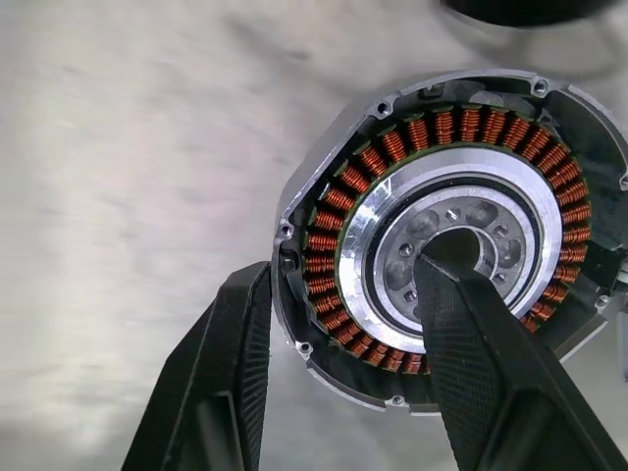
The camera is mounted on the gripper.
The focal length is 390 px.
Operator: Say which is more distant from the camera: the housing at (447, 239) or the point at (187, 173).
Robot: the point at (187, 173)
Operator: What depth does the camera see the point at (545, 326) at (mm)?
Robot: 119 millimetres
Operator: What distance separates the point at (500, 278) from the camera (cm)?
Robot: 11.0 centimetres
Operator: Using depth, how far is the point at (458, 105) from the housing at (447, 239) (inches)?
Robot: 1.4 inches
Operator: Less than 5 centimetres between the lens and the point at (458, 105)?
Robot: no
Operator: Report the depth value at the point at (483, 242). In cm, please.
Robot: 10.7 centimetres
